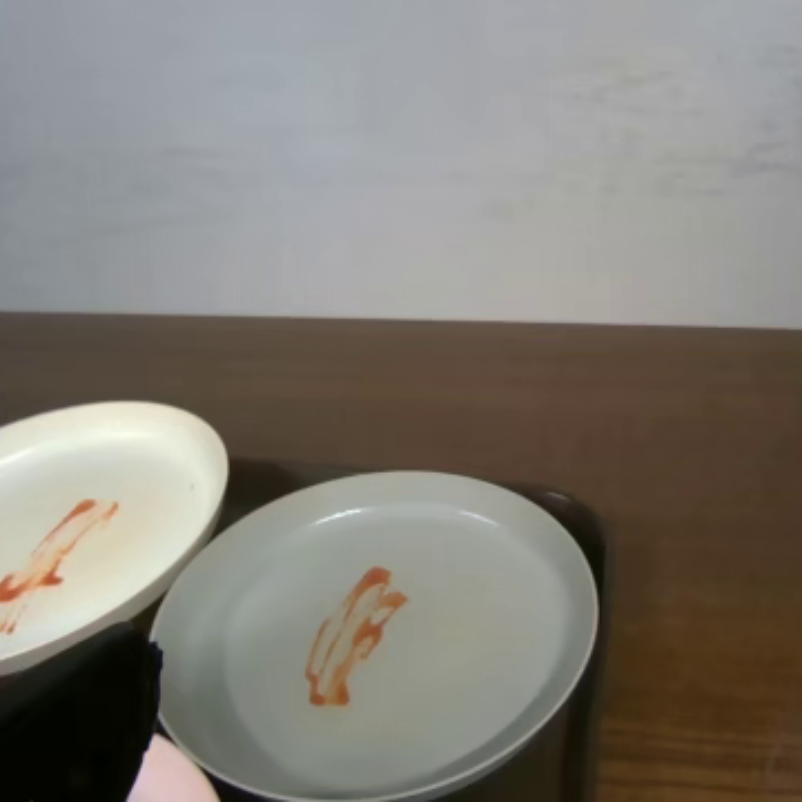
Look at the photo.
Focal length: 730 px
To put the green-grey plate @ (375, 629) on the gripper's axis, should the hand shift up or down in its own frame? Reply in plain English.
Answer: In the gripper's frame, the vertical direction toward the green-grey plate @ (375, 629) is down.
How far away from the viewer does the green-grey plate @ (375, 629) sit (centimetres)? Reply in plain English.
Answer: The camera is 32.0cm from the green-grey plate @ (375, 629).
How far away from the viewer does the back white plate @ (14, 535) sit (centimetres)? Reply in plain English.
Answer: The camera is 37.3cm from the back white plate @ (14, 535).
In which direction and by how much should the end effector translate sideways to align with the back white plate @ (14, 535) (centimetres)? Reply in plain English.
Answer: It comes to 25.3cm to the left.
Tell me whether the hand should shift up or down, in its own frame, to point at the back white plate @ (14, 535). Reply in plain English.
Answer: For pointing at the back white plate @ (14, 535), the required vertical shift in the gripper's own frame is down.
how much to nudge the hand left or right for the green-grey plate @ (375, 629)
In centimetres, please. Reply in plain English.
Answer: Estimate: 5.5cm to the left.
